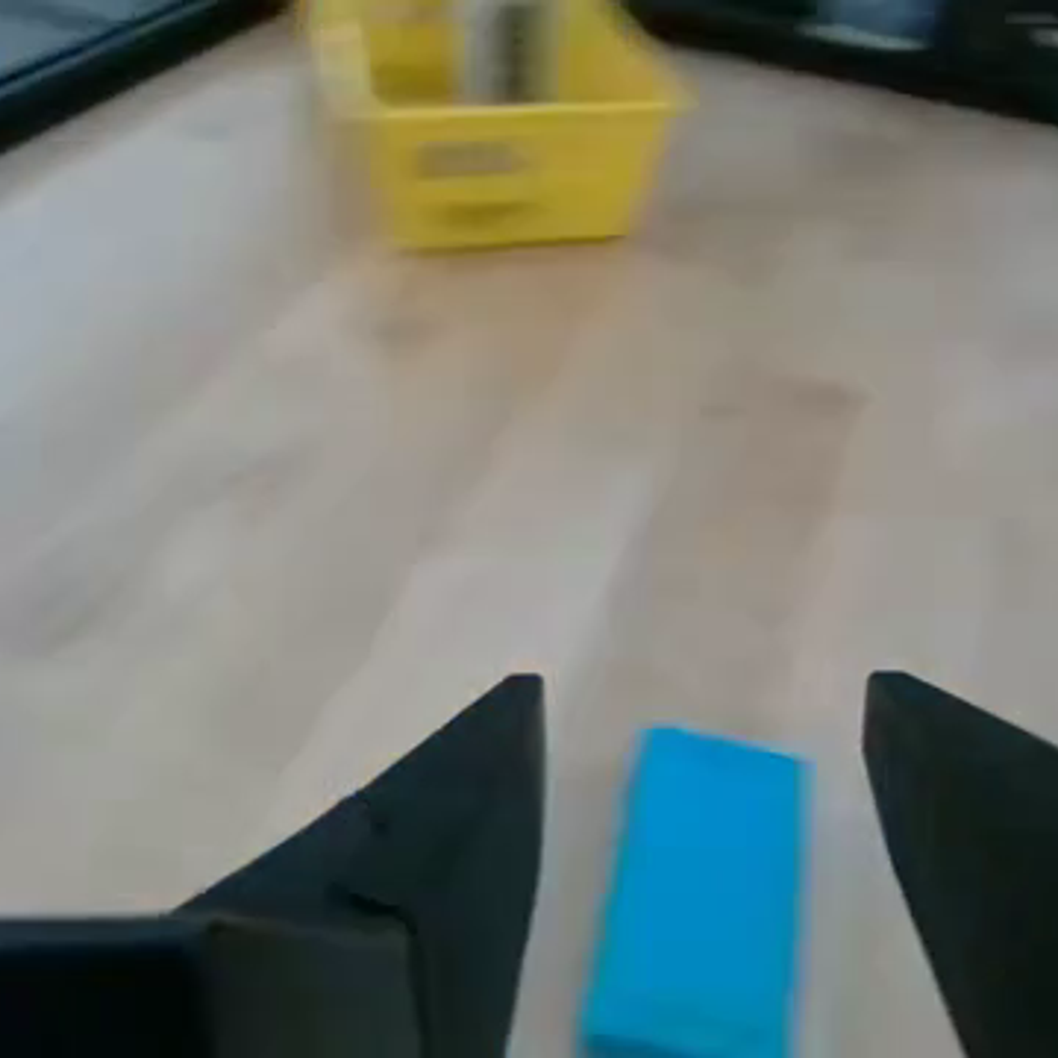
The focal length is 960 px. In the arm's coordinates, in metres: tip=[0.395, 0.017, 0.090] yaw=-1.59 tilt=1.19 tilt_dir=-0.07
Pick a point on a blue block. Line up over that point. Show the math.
Blue block: at (695, 971)
Spot straight below the gripper: (619, 986)
Gap right in the picture: about 0.013 m
Gap up in the picture: about 0.002 m
Picture right, in the arm's axes = (cos(yaw), sin(yaw)) = (cos(-1.59), sin(-1.59)) = (-0.019, -1.000)
Picture up, in the arm's axes = (-sin(yaw), cos(yaw)) = (1.000, -0.019)
Move = gap right * picture right + gap up * picture up = 0.013 * (-0.019, -1.000) + 0.002 * (1.000, -0.019) = (0.002, -0.013) m
New position = tip + move = (0.395, 0.017) + (0.002, -0.013) = (0.397, 0.004) m
Length of the move = sqrt(0.002^2 + (-0.013)^2) = 0.013 m
Lined up before the move (within 0.02 m)? 0.013 < 0.02, so yes
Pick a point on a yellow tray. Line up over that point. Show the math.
Yellow tray: at (492, 174)
Spot straight below the gripper: (619, 986)
Gap right in the picture: about -0.047 m
Gap up in the picture: about 0.260 m
Picture right, in the arm's axes = (cos(yaw), sin(yaw)) = (cos(-1.59), sin(-1.59)) = (-0.019, -1.000)
Picture up, in the arm's axes = (-sin(yaw), cos(yaw)) = (1.000, -0.019)
Move = gap right * picture right + gap up * picture up = -0.047 * (-0.019, -1.000) + 0.260 * (1.000, -0.019) = (0.261, 0.042) m
New position = tip + move = (0.395, 0.017) + (0.261, 0.042) = (0.656, 0.059) m
Length of the move = sqrt(0.261^2 + 0.042^2) = 0.264 m
Lined up before the move (within 0.02 m)? 0.264 >= 0.02, so no
